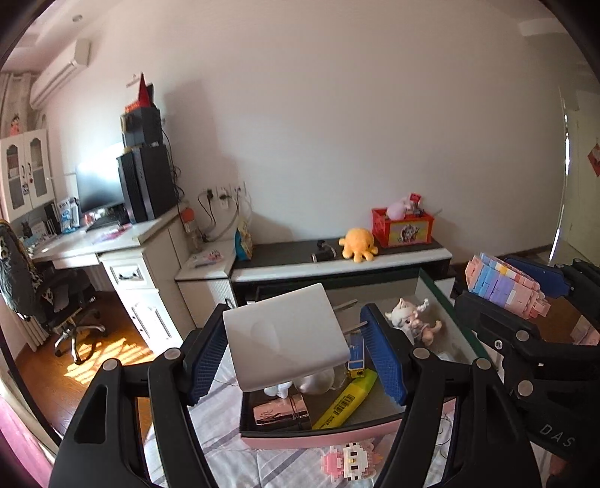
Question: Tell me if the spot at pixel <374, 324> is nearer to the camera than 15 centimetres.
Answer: Yes.

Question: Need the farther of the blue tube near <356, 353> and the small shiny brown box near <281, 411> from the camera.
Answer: The blue tube.

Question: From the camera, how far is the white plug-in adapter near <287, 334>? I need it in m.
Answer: 0.090 metres.

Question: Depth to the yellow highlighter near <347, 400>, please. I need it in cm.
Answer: 20.8 centimetres.

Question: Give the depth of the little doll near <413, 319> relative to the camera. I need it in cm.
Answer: 27.4 centimetres.

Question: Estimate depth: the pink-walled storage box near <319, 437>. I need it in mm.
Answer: 154 millimetres.

